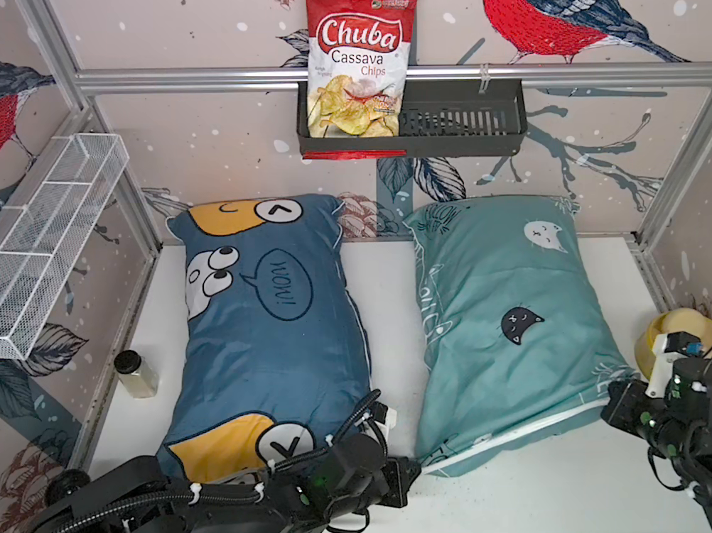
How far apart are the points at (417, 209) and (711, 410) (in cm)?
79.1
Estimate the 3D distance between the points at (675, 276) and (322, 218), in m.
0.806
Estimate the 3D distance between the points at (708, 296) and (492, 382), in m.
0.554
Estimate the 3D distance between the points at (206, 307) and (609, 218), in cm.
92.4
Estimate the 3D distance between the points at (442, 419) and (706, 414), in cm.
40.6
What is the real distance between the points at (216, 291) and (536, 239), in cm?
61.1
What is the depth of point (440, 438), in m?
0.850
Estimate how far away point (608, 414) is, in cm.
66.6
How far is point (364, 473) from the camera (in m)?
0.646
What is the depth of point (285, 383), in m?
0.857
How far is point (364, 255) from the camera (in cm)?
121.8
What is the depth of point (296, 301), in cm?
93.3
